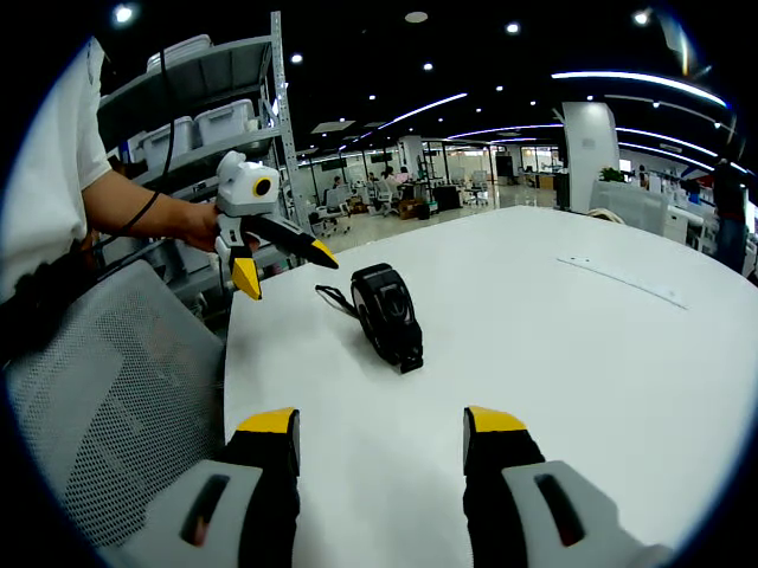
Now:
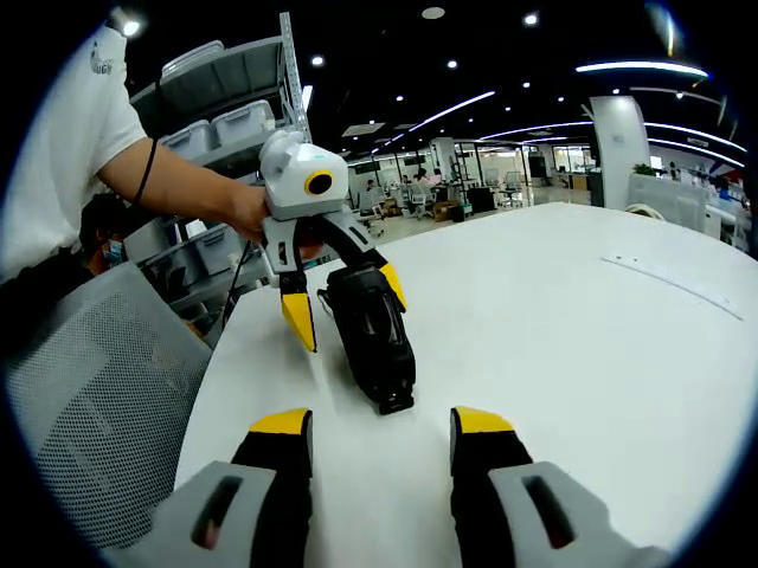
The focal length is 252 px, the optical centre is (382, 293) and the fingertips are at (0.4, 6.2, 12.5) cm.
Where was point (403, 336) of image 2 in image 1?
[413, 317]
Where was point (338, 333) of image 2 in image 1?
[356, 321]
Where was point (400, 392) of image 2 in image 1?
[413, 355]
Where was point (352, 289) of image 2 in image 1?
[374, 285]
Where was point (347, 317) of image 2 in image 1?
[373, 304]
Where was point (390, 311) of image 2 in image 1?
[407, 299]
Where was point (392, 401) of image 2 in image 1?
[409, 363]
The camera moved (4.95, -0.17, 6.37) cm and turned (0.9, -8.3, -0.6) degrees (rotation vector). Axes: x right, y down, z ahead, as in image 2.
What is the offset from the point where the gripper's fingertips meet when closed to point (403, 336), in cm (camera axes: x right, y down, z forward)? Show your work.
Same point in image 1: (413, 317)
Lens distortion: small
Corrected for the turn = (413, 317) rotated by (-0.9, 8.3, 0.6) degrees = (451, 322)
Disparity in x = 451 - 403 = 48 px
Pixels from centre = 451 - 382 = 69 px
Depth = (focal length * move right - pixels from centre * move ahead) / disparity = (252 * 4.95 - 69 * 6.37) / 48 = (1247.4 - 439.53) / 48 = 807.87 / 48 = 16.8 cm
Right of the camera = (x - centre x) * depth / focal length = (403 - 382) * 16.8 / 252 = 1.4 cm
Down from the camera = (y - centre y) * depth / focal length = (336 - 293) * 16.8 / 252 = 2.9 cm
Offset = (right, down, depth) - fingertips = (1.4, 2.9, 16.8) - (0.4, 6.2, 12.5) = (1.0, -3.3, 4.3) cm
If I closed now, would that point be between the fingertips? no
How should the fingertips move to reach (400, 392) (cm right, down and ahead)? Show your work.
Same point in image 1: (413, 355)
Lens distortion: small
Corrected for the turn = (413, 355) rotated by (-0.9, 8.3, 0.6) degrees = (451, 362)
Disparity in x = 451 - 400 = 51 px
Pixels from centre = 451 - 382 = 69 px
Depth = (focal length * move right - pixels from centre * move ahead) / disparity = (252 * 4.95 - 69 * 6.37) / 51 = (1247.4 - 439.53) / 51 = 807.87 / 51 = 15.8 cm
Right of the camera ~ 1.2 cm
Down from the camera ~ 6.6 cm
Offset = (right, down, depth) - fingertips = (1.2, 6.6, 15.8) - (0.4, 6.2, 12.5) = (0.8, 0.4, 3.3) cm
If I closed now, would that point be between the fingertips? no
